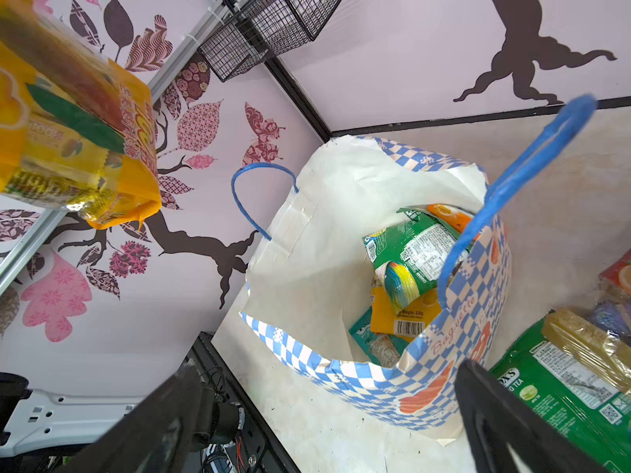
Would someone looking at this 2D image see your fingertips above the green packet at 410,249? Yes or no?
No
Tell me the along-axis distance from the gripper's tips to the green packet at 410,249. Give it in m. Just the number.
0.260
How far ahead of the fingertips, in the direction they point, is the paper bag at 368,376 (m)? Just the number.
0.062
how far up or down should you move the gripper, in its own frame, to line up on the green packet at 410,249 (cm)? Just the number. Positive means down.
10.5
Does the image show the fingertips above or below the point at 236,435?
Above
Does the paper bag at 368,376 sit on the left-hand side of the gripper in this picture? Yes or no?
No
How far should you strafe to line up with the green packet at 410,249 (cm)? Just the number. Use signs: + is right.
11.3
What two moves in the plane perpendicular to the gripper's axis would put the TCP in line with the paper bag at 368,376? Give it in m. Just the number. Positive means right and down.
(0.028, 0.085)
